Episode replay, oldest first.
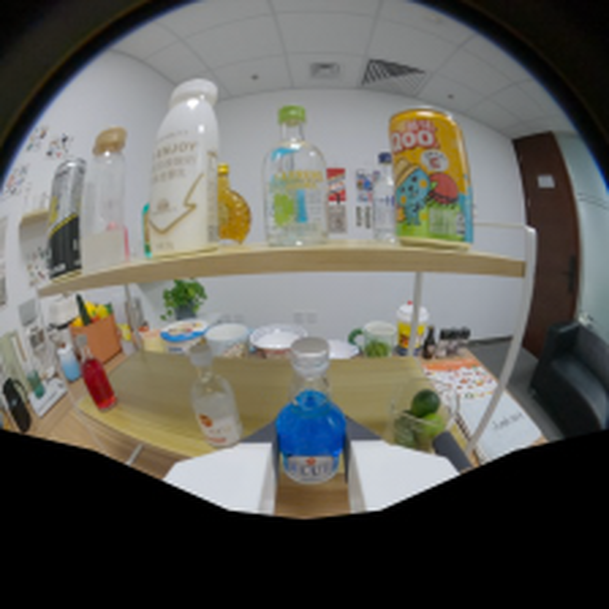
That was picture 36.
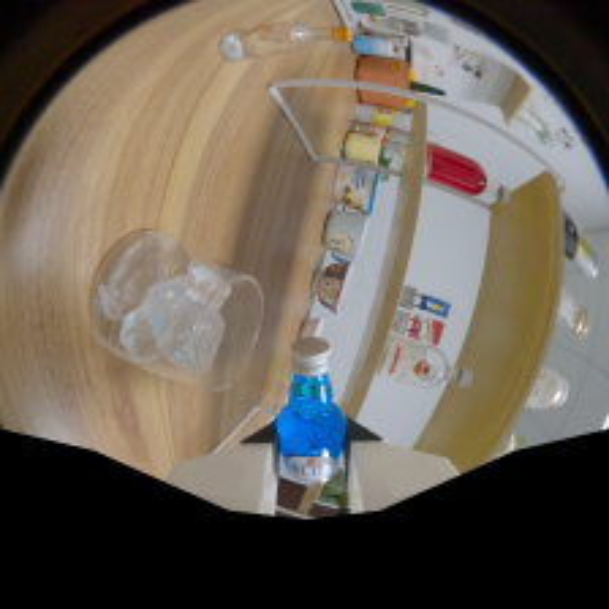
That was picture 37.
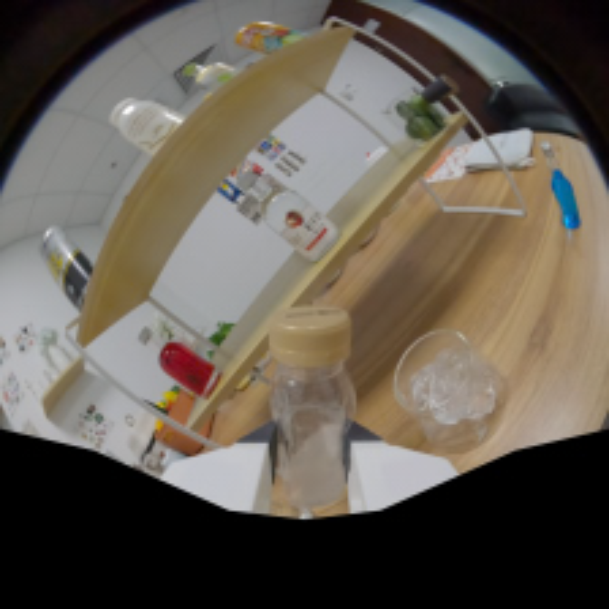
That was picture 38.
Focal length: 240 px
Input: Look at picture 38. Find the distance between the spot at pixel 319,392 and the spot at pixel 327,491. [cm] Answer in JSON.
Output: {"answer_cm": 7.0}
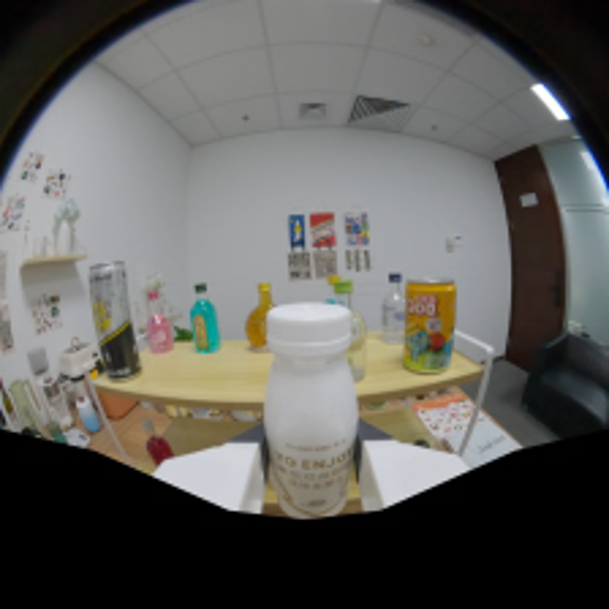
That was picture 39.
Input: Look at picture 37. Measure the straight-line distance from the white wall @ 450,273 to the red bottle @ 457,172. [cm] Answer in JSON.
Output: {"answer_cm": 196.6}
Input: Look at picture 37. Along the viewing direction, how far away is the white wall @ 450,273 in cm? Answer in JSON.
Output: {"answer_cm": 175.8}
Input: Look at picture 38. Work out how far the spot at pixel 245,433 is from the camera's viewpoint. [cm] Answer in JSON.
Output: {"answer_cm": 46.3}
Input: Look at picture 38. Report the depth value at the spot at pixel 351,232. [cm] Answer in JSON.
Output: {"answer_cm": 17.5}
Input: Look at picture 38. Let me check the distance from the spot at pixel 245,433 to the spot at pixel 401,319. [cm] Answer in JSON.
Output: {"answer_cm": 40.3}
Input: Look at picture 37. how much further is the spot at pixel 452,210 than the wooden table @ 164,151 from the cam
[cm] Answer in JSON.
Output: {"answer_cm": 156.4}
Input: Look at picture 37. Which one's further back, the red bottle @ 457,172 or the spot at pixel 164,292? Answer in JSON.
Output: {"answer": "red bottle @ 457,172"}
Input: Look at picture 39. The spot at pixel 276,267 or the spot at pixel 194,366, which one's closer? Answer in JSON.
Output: {"answer": "spot at pixel 194,366"}
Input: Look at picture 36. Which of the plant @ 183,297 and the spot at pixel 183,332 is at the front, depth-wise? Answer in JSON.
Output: {"answer": "spot at pixel 183,332"}
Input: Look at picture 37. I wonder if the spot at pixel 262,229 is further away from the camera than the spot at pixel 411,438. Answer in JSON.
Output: {"answer": false}
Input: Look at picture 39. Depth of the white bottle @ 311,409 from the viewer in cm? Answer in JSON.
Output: {"answer_cm": 8.7}
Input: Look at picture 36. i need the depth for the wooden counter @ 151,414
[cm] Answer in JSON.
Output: {"answer_cm": 21.1}
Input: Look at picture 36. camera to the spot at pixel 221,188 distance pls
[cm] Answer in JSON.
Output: {"answer_cm": 22.2}
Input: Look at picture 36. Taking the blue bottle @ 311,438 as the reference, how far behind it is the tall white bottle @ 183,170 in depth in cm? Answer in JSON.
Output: {"answer_cm": 2.1}
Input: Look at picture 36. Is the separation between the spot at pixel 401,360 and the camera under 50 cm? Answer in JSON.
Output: {"answer": true}
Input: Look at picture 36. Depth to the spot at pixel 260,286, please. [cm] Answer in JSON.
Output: {"answer_cm": 204.4}
